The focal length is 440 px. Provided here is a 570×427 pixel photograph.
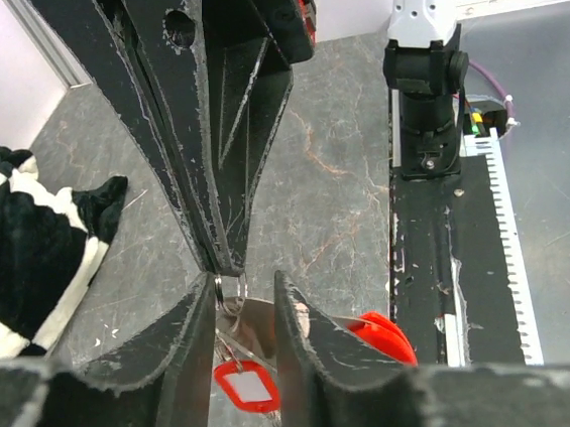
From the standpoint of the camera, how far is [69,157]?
0.792 metres

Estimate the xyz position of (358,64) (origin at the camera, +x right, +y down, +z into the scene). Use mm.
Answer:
(122, -250, 751)

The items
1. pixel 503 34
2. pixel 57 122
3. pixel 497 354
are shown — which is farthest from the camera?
pixel 57 122

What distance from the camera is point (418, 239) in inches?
20.17

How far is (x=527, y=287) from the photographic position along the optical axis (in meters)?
0.449

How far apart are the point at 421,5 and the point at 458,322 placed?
32.1cm

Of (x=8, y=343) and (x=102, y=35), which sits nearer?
(x=102, y=35)

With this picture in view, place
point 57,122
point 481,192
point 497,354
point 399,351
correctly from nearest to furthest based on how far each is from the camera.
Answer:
point 399,351, point 497,354, point 481,192, point 57,122

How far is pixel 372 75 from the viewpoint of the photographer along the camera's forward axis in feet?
2.379

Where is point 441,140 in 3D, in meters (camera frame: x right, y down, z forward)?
(0.199, -0.093, 0.579)

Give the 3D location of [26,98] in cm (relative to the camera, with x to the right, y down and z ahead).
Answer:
(-54.8, -24.6, 88.4)

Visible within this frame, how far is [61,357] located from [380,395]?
584 millimetres

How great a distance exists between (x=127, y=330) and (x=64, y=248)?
5.13 inches

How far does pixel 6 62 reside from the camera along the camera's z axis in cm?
84.0

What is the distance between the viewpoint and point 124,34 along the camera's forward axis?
11.2 cm

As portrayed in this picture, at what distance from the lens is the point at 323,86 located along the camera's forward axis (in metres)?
0.737

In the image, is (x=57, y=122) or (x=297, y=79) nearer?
(x=297, y=79)

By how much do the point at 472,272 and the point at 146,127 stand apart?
429 mm

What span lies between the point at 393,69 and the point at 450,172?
5.69 inches

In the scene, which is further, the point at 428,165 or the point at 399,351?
the point at 428,165

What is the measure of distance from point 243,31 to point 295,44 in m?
0.023

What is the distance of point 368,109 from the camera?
673 millimetres

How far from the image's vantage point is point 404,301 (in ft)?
1.538
